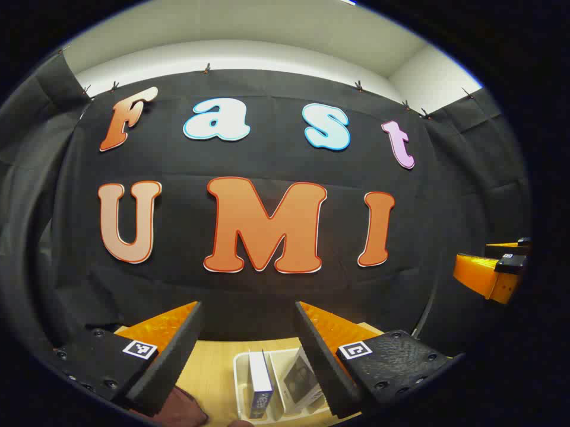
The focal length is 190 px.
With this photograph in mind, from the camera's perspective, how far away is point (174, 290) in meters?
0.50

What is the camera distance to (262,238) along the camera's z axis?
553 millimetres

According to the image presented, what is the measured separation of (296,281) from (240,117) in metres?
0.66

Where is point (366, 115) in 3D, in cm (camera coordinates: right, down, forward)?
(39.6, -49.4, 70.1)

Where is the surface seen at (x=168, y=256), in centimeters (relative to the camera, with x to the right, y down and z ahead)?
(-35.7, 15.5, 49.6)

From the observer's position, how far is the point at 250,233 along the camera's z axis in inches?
21.52

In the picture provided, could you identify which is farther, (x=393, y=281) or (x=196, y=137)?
(x=393, y=281)

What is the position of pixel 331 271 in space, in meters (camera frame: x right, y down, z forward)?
(0.163, 0.219, 0.608)

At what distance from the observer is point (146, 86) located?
0.50m

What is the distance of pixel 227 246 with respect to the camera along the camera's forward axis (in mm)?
532

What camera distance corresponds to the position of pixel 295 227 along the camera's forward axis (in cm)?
57.7

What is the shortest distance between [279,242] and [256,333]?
0.42 m

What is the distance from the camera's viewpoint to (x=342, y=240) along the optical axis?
0.62 meters

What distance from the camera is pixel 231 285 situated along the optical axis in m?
0.54

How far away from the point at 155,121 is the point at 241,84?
379 mm

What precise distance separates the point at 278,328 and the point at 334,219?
0.48 meters

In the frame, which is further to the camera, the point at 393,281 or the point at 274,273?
the point at 393,281

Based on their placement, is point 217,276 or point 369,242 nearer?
point 217,276

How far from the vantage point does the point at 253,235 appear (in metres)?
0.55

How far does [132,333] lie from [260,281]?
0.52m

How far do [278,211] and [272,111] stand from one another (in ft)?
1.36
